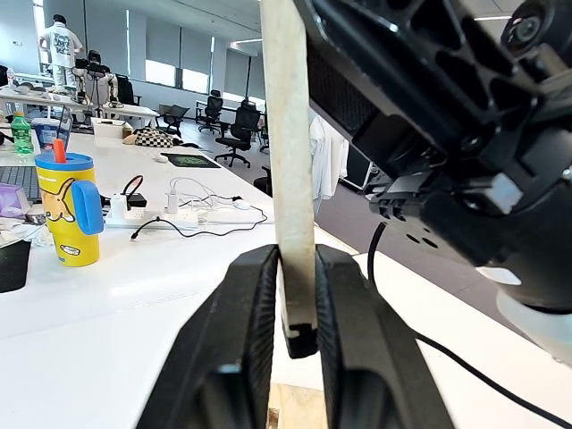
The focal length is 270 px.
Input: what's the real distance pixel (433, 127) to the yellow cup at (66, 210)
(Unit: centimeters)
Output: ~60.0 centimetres
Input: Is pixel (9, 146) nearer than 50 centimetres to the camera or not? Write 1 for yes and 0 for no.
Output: 0
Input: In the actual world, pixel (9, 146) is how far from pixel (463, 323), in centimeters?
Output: ~170.8 centimetres
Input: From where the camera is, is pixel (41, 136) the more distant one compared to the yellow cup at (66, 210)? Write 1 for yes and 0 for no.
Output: 1
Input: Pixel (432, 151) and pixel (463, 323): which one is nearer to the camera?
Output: pixel (432, 151)
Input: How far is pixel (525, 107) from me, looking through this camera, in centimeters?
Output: ~7.1 centimetres
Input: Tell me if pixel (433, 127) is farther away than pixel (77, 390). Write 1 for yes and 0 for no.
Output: 0
